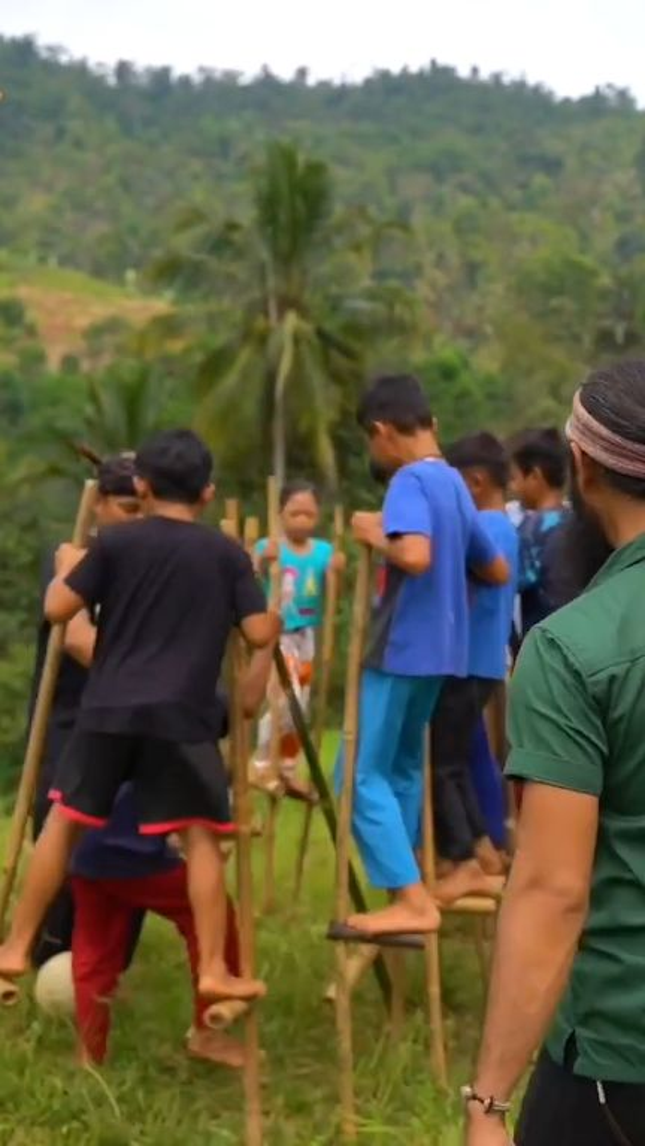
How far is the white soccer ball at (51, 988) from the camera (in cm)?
504.7
